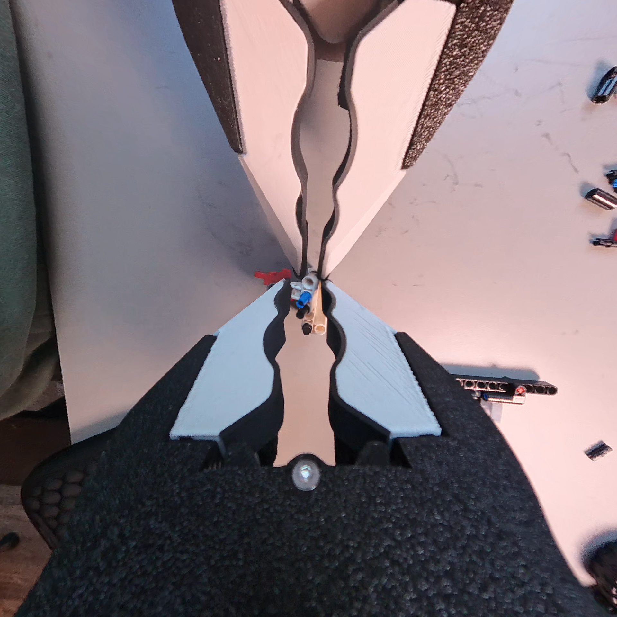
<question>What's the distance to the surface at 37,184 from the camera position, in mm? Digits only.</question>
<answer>181</answer>
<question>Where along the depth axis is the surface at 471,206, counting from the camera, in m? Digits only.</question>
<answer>0.169</answer>
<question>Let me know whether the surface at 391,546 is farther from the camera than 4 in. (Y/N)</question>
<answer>N</answer>
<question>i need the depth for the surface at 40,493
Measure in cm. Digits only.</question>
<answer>21.5</answer>
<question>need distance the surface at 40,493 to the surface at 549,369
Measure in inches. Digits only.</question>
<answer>16.3</answer>
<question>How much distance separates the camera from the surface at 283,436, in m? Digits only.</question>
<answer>0.214</answer>
